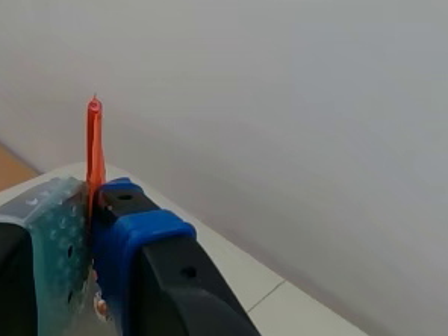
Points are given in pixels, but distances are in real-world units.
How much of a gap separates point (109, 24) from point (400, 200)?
0.443 meters

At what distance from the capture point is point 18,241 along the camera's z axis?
0.310ft

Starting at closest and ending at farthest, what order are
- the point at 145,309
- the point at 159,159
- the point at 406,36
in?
the point at 145,309 < the point at 406,36 < the point at 159,159

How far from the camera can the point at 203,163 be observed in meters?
0.805

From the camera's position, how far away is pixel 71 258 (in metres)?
0.118

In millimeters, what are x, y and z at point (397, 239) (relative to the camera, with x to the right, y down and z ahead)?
(191, 81, 685)

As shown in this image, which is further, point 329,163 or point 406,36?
point 329,163

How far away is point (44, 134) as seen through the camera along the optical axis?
976 mm

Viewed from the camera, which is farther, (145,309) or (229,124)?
(229,124)

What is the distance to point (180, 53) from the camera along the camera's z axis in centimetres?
76.4

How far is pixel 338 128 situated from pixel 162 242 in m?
0.596

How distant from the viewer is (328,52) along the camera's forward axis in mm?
656

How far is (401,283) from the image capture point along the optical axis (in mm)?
702

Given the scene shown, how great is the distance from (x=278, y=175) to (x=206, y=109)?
0.413 ft

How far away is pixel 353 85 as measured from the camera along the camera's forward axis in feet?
2.141

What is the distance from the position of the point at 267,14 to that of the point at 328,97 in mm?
115

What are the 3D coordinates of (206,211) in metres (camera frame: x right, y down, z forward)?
(-0.025, 0.061, 0.832)

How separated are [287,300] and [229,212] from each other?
240 mm

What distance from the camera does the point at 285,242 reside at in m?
0.775

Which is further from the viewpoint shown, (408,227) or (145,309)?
(408,227)

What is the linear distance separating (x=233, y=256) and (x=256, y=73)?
22.5 cm

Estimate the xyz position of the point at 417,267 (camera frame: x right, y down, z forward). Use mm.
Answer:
(212, 111, 684)

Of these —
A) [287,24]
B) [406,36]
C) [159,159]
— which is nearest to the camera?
[406,36]
